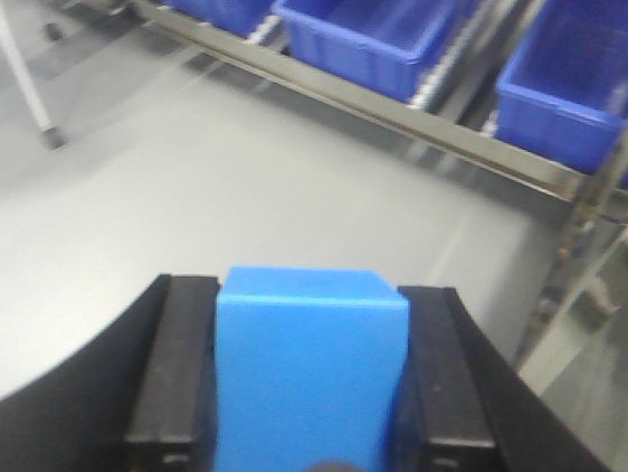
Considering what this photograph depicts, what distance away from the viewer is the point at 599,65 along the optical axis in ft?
4.368

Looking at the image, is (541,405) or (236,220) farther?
(236,220)

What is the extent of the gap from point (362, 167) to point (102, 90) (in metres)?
1.011

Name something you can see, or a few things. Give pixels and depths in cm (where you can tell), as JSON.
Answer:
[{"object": "shelf", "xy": [395, 107]}, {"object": "blue block", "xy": [311, 396], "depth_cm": 9.6}]

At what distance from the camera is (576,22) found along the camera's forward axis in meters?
1.021

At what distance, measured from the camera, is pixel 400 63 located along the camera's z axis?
3.215 feet

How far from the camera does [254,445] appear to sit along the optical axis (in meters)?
0.098

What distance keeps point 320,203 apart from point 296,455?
1006 millimetres

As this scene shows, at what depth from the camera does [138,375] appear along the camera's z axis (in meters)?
0.083

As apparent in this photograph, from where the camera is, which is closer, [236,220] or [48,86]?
[236,220]

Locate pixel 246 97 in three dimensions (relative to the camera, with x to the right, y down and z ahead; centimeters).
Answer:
(-18.5, -37.7, 148.4)

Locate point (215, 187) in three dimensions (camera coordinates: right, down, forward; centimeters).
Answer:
(-24.5, -12.0, 135.4)

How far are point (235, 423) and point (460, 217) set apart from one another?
1.159 meters

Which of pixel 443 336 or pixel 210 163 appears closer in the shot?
pixel 443 336

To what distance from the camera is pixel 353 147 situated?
118.3 centimetres

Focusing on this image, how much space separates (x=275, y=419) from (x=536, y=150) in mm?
1270

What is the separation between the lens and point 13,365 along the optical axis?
43.49 inches

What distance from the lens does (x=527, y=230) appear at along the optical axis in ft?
3.814
